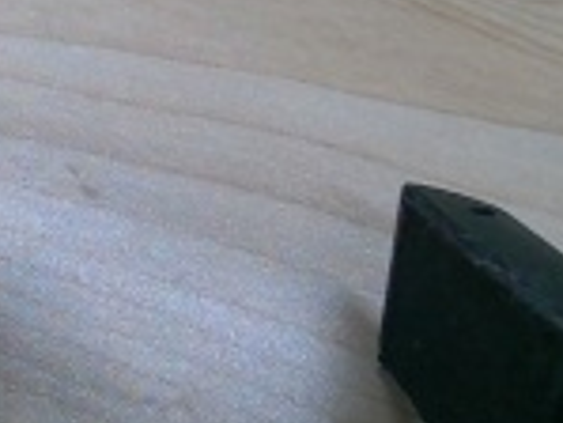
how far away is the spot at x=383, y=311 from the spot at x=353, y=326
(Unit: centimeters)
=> 0.4 cm
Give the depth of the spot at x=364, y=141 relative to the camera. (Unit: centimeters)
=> 13.1 cm
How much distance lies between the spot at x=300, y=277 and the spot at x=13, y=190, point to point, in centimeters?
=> 4.3 cm
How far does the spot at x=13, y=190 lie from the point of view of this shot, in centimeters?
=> 11.5 cm
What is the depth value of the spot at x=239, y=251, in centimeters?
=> 11.7 cm
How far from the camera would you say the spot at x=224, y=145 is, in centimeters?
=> 12.6 cm
